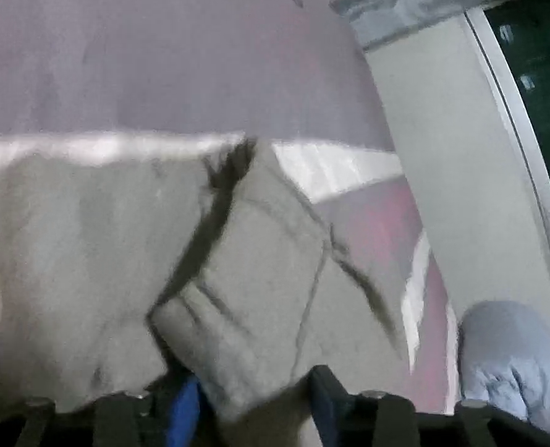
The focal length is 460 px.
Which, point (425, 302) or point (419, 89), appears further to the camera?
point (419, 89)

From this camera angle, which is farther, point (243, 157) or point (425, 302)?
point (425, 302)

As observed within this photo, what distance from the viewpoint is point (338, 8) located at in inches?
57.82

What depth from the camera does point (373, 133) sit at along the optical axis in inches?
32.71

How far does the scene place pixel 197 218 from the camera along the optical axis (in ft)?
0.62

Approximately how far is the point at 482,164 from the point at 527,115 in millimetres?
268

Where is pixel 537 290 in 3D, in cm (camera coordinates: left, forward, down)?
(-101.2, 154.9, 23.6)

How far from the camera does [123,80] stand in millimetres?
182

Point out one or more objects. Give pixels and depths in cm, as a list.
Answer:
- striped bedspread (22,31): 13.3 cm

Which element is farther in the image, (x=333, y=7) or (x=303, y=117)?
(x=333, y=7)

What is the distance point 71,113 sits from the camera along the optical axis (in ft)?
0.48

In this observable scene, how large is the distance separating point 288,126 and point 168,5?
15.1 centimetres

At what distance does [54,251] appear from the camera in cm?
12.1

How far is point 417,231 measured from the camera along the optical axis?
3.156 feet

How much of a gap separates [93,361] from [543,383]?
89.5 cm

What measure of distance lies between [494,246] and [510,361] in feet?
2.90

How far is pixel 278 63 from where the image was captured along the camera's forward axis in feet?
1.34

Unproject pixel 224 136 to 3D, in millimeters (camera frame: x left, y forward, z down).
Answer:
(28, 251, -48)
